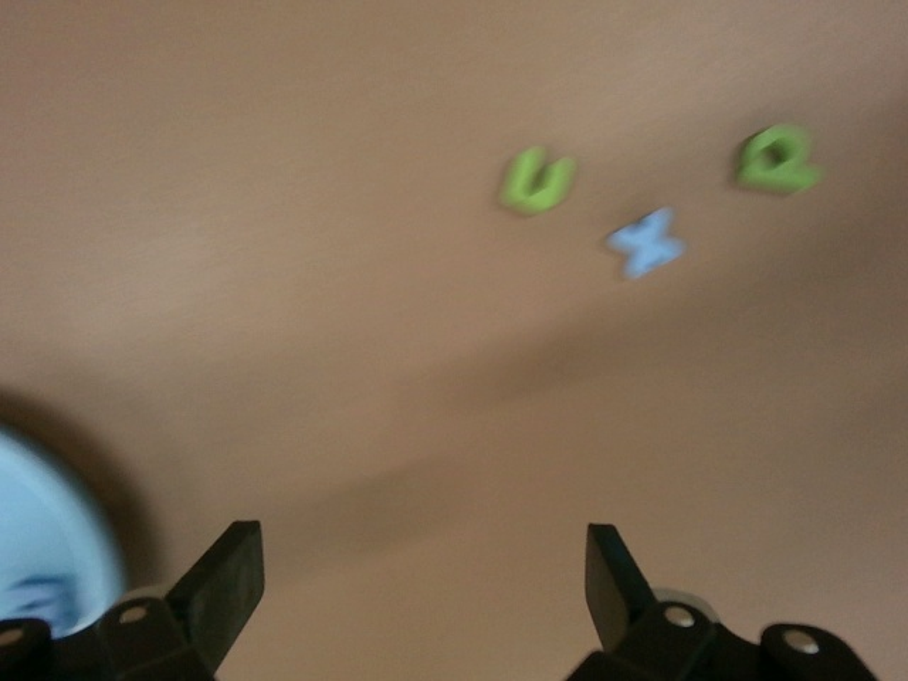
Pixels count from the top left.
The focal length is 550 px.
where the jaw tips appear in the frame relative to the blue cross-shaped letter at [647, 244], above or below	Below
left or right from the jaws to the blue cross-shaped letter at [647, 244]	Right
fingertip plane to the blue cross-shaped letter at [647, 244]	0.097 m
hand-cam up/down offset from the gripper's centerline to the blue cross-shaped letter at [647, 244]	Up: 0.101 m
